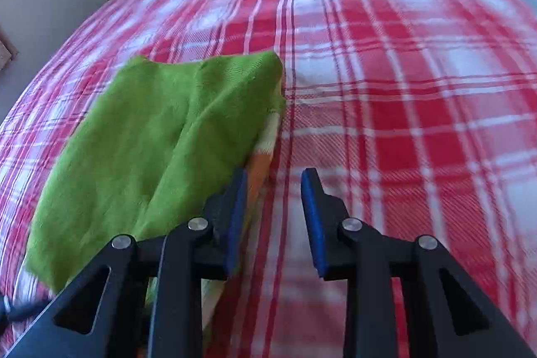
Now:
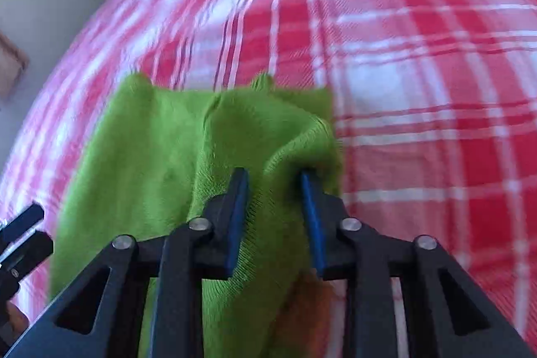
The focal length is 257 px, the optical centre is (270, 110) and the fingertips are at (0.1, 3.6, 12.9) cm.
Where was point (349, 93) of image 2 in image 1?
[294, 73]
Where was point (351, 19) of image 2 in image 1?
[305, 30]
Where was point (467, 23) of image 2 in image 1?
[392, 32]
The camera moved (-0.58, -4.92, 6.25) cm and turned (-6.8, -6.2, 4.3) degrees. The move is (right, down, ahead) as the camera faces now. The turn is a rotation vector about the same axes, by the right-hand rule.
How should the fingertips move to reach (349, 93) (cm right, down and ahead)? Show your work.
In image 1: (294, 73)
Lens distortion: small
With the camera's turn undone = (294, 73) rotated by (6.8, 6.2, -4.3) degrees = (319, 37)
Shift in y = 37 - 93 = -56 px
Pixels from centre = 37 - 110 = -73 px
Depth = (focal length × move down - pixels from centre × move ahead) / shift = (257 × (-4.92) - (-73) × 6.25) / (-56) = (-1264.44 - (-456.25)) / (-56) = -808.19 / (-56) = 14.4 cm
Right of the camera = (x - centre x) × depth / focal length = (349 - 270) × 14.4 / 257 = 4.4 cm
Down from the camera = (y - centre y) × depth / focal length = (93 - 110) × 14.4 / 257 = -1.0 cm
Offset = (right, down, depth) - fingertips = (4.4, -1.0, 14.4) - (0.1, 3.6, 12.9) = (4.3, -4.6, 1.5) cm
Between the fingers? no
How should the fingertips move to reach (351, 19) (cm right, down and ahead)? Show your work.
In image 1: (305, 30)
Lens distortion: too large to triangulate
Depth by eye ≈ 18.5 cm
Right of the camera ≈ 6.3 cm
Down from the camera ≈ -7.1 cm
Offset = (right, down, depth) - fingertips = (6.3, -7.1, 18.5) - (0.1, 3.6, 12.9) = (6.2, -10.7, 5.6) cm
Between the fingers? no
